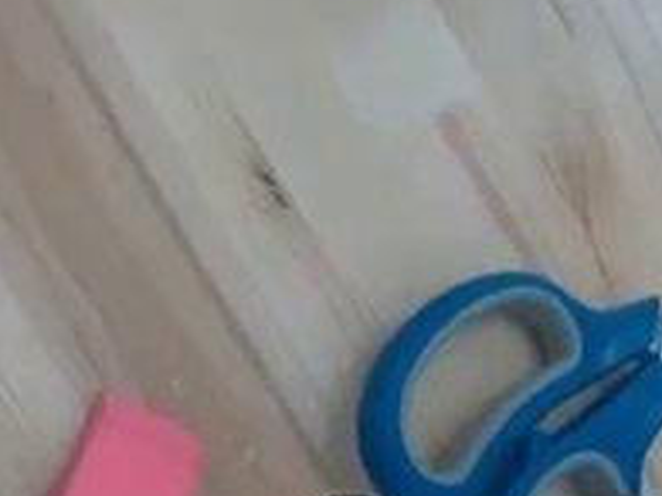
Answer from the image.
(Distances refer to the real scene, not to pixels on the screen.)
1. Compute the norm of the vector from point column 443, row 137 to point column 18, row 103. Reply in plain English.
Taking depth into account, point column 443, row 137 and point column 18, row 103 are 9.8cm apart.
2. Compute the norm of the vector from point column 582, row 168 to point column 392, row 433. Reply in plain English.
Taking depth into account, point column 582, row 168 and point column 392, row 433 are 11.1cm apart.
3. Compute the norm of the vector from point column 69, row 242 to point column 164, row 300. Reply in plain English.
Taking depth into account, point column 69, row 242 and point column 164, row 300 are 1.9cm apart.
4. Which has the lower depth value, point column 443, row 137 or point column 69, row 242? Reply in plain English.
From the camera's viewpoint, the closer of point column 443, row 137 and point column 69, row 242 is point column 69, row 242.
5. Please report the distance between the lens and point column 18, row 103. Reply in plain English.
The depth of point column 18, row 103 is 19.3cm.
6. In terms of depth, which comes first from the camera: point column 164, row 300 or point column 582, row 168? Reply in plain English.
From the camera's viewpoint, the closer of point column 164, row 300 and point column 582, row 168 is point column 164, row 300.
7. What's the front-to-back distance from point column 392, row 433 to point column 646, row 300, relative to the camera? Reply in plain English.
The extra depth of point column 646, row 300 over point column 392, row 433 is 6.2cm.
